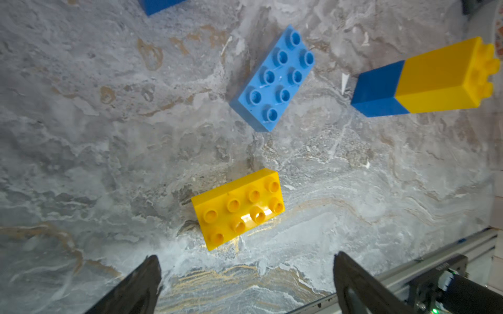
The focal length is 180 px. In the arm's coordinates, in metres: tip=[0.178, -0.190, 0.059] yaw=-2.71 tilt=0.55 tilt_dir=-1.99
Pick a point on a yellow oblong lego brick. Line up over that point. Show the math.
Yellow oblong lego brick: at (231, 208)
Going straight down, the gripper lands at: (231, 237)
Offset right in the image ≈ 0.000 m
Offset up in the image ≈ 0.017 m
Image right, in the arm's axes = (cos(yaw), sin(yaw)) = (cos(-2.71), sin(-2.71)) = (-0.908, -0.418)
Image up, in the arm's axes = (-sin(yaw), cos(yaw)) = (0.418, -0.908)
Move = offset right × image right + offset up × image up = 0.000 × (-0.908, -0.418) + 0.017 × (0.418, -0.908) = (0.007, -0.015) m
New position = tip + move = (0.178, -0.190) + (0.007, -0.015) = (0.185, -0.205) m
Distance to move = √(0.007² + (-0.015)²) = 0.017 m
Already lined up (within 0.02 m)? 0.017 < 0.02, so yes
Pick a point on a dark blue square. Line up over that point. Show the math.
Dark blue square: at (374, 100)
Going straight down, the gripper lands at: (231, 237)
Offset right in the image ≈ 0.136 m
Offset up in the image ≈ 0.093 m
Image right, in the arm's axes = (cos(yaw), sin(yaw)) = (cos(-2.71), sin(-2.71)) = (-0.908, -0.418)
Image up, in the arm's axes = (-sin(yaw), cos(yaw)) = (0.418, -0.908)
Move = offset right × image right + offset up × image up = 0.136 × (-0.908, -0.418) + 0.093 × (0.418, -0.908) = (-0.085, -0.141) m
New position = tip + move = (0.178, -0.190) + (-0.085, -0.141) = (0.093, -0.331) m
Distance to move = √((-0.085)² + (-0.141)²) = 0.165 m
Already lined up (within 0.02 m)? 0.165 ≥ 0.02, so no
